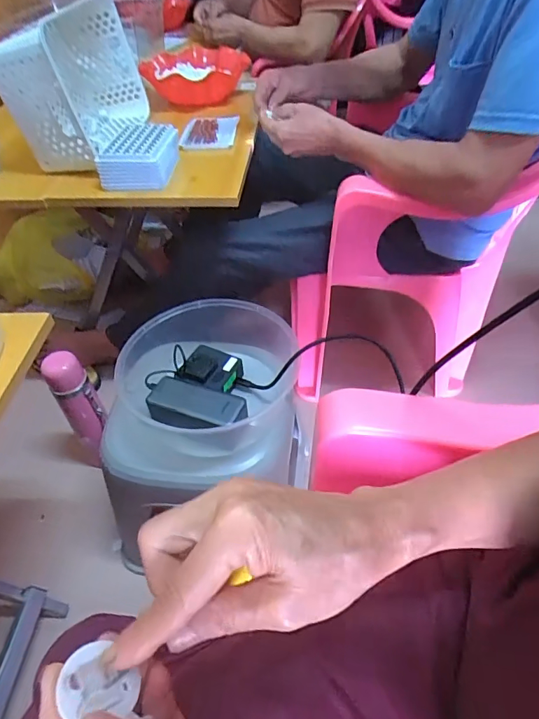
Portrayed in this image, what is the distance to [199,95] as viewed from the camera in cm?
93.7

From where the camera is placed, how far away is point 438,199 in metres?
0.589

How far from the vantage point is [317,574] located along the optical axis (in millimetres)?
194

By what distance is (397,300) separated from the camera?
1.022 meters

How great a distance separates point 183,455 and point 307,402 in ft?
1.573

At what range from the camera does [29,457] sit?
92.8 centimetres

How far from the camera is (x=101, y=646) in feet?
0.658

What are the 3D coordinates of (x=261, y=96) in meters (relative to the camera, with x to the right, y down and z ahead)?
(-0.014, -0.464, 0.803)

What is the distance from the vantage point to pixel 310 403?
1029 millimetres

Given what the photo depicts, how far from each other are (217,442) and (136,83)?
746 mm

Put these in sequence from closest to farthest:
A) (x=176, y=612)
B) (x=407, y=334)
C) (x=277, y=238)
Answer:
(x=176, y=612), (x=277, y=238), (x=407, y=334)

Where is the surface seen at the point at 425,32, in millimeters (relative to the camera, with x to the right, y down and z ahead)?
(267, -560, 780)

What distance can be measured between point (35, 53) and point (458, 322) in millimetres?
829

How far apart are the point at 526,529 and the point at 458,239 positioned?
23.14 inches

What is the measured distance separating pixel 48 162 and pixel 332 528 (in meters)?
0.765

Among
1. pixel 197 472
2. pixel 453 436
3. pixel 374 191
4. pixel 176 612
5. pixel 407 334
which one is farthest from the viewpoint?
pixel 407 334

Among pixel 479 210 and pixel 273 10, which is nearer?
pixel 479 210

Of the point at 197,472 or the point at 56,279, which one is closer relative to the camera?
the point at 197,472

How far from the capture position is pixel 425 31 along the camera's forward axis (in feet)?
2.549

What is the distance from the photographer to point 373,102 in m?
0.900

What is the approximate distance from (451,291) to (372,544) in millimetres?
748

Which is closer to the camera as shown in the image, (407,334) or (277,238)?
(277,238)

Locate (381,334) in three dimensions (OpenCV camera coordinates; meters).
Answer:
(0.269, -0.059, 1.089)
